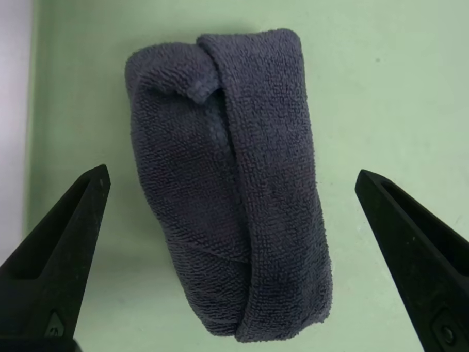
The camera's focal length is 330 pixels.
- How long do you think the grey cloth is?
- 10.8 cm.
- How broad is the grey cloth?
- 6.1 cm.
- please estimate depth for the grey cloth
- 10.7 cm.
